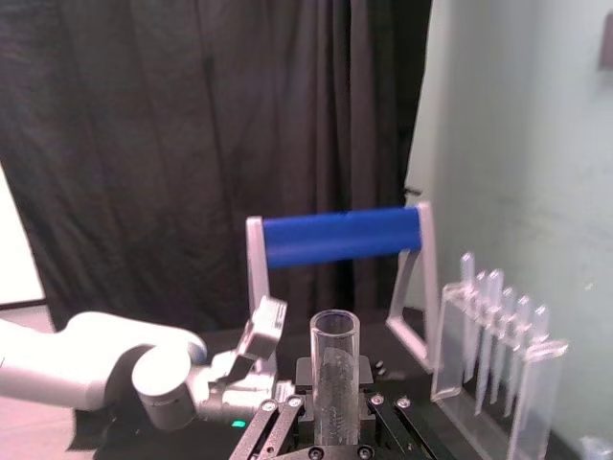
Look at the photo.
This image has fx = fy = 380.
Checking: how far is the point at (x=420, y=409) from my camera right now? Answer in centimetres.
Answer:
57.1 cm.
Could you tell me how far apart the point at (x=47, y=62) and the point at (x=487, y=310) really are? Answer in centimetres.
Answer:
136.2 cm.
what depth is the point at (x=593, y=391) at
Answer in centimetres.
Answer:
73.7 cm.
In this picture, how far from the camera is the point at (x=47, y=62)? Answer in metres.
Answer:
1.132 m.
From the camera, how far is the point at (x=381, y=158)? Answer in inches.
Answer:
34.9 in.
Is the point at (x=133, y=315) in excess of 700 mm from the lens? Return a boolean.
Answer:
True
